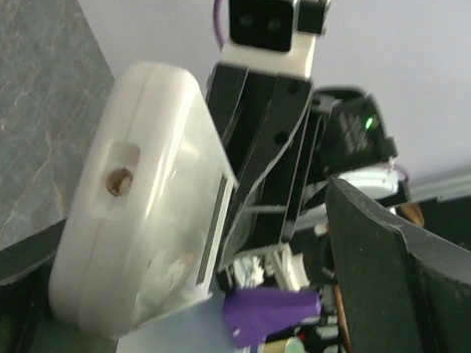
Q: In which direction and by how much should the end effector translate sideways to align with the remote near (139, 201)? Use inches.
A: left: 0.6
